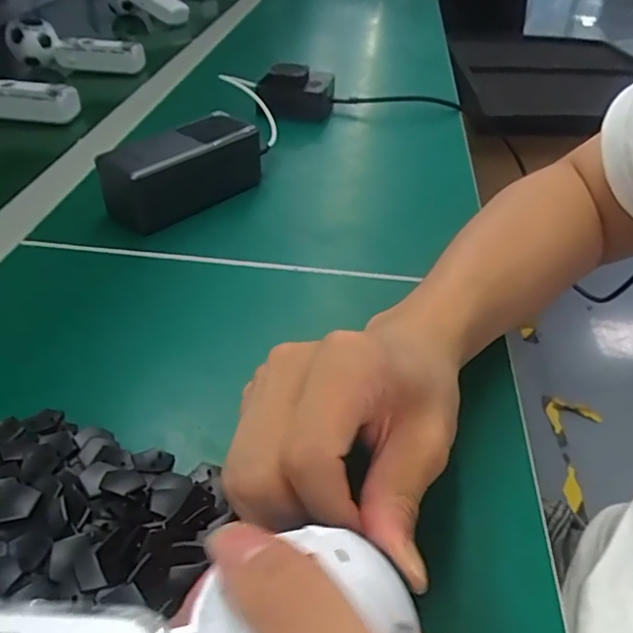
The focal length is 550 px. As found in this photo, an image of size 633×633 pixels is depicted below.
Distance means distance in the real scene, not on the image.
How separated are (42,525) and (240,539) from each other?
131mm

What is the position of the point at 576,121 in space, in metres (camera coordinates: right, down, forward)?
(0.514, -0.387, 1.096)

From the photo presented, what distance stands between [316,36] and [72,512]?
1.311 meters

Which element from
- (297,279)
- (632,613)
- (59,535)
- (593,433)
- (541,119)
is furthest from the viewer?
(593,433)

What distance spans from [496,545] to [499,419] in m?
0.070

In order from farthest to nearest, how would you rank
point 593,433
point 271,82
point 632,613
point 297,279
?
point 593,433 > point 271,82 > point 297,279 > point 632,613

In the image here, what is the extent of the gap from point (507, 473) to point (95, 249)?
0.320 meters

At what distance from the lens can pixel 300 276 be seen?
0.394m

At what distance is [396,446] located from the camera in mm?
198

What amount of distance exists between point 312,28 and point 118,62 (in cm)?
65.9

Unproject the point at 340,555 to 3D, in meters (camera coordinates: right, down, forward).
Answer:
(0.007, 0.065, 0.150)

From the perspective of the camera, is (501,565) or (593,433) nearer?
(501,565)

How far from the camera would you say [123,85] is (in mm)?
784

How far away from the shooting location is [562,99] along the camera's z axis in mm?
1175

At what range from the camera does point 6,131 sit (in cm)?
62.1

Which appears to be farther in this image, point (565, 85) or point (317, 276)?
point (565, 85)

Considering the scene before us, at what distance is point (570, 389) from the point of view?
128.8cm

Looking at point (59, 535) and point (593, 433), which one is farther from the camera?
point (593, 433)

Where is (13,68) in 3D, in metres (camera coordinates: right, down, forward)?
(-0.548, -0.447, 0.983)

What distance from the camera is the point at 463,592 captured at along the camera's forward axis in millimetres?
220

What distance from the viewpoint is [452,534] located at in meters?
0.237

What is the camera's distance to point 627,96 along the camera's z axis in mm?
321
